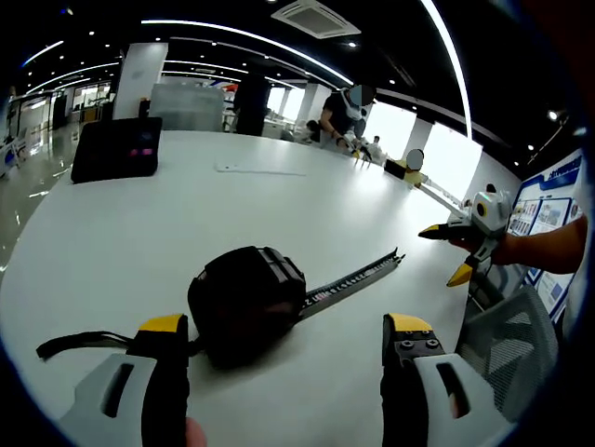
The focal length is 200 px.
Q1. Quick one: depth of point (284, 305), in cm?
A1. approx. 11.8 cm

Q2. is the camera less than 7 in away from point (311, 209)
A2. no

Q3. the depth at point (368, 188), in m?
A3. approx. 0.799 m

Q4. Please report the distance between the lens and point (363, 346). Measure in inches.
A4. approx. 6.9 in

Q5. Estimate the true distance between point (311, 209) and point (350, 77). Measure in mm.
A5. approx. 5678 mm

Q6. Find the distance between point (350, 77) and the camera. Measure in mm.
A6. approx. 4106 mm

